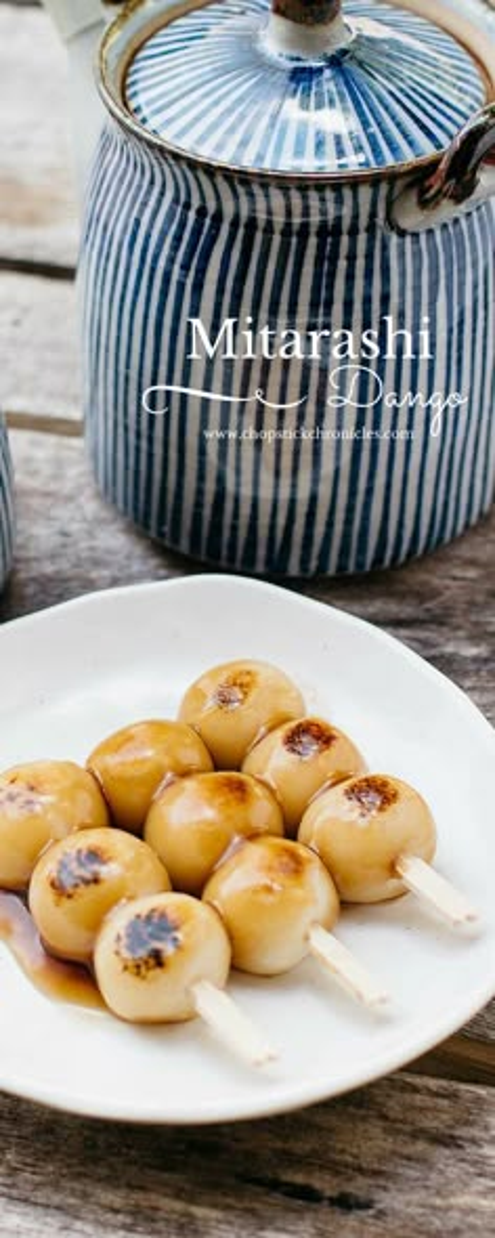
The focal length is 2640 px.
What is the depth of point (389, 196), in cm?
65.1
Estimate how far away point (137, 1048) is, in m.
0.576
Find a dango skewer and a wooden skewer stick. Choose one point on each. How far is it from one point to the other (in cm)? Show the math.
Dango skewer: at (284, 913), depth ≈ 58.4 cm
Wooden skewer stick: at (231, 1025), depth ≈ 56.6 cm
Offset across the image ≈ 2.5 cm
Depth offset = 58.4 − 56.6 = 1.8 cm
Total distance = √(offset across the image² + depth offset²) = √(2.5² + 1.8²) = 3.1 cm
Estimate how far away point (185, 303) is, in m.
0.681
